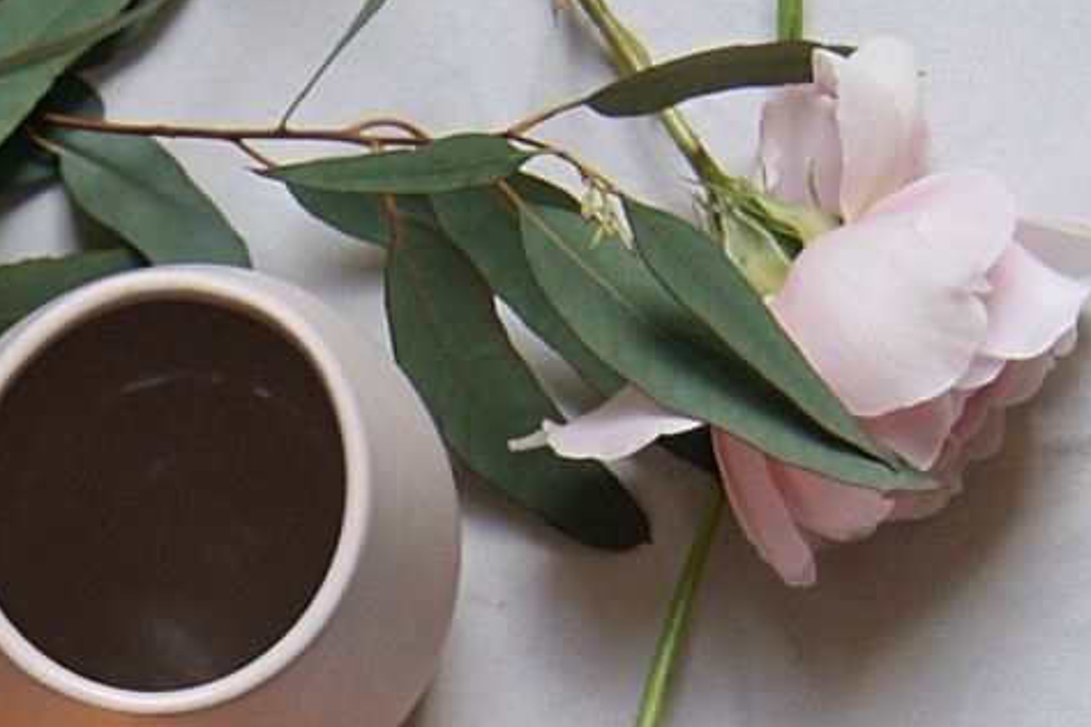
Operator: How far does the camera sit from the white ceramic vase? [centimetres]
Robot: Approximately 52 cm
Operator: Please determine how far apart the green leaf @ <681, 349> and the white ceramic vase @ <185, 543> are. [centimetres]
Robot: Approximately 7 cm
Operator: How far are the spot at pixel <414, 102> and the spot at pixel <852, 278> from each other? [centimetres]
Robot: Approximately 8 cm
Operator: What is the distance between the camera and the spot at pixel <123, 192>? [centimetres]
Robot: Approximately 53 cm
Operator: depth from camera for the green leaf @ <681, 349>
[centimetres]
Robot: Approximately 50 cm
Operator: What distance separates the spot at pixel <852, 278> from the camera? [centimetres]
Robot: Approximately 50 cm
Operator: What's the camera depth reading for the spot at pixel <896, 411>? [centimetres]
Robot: Approximately 50 cm
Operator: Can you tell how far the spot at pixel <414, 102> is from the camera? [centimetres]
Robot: Approximately 55 cm
